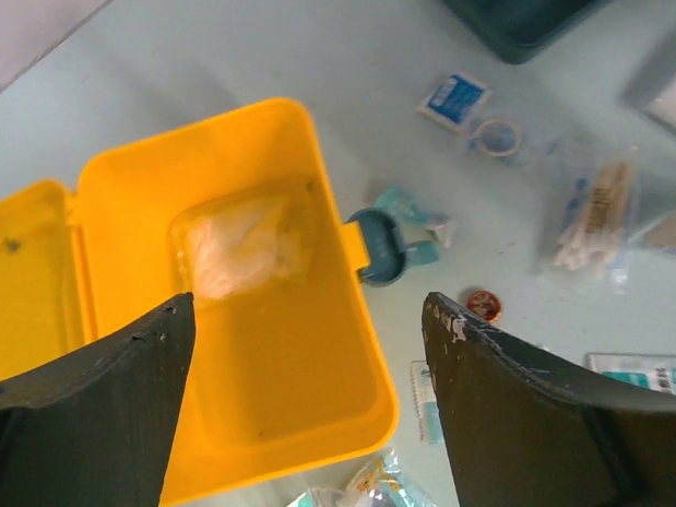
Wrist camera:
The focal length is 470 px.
fingertip plane to the latch at pixel (354, 246):
3.6 inches
the kit at pixel (272, 365) horizontal offset from tool tip:
left: 1.2 inches
the latch at pixel (354, 246) left or right of hand:
right
the kit at pixel (272, 365) axial distance ahead of gripper:
3.5 inches
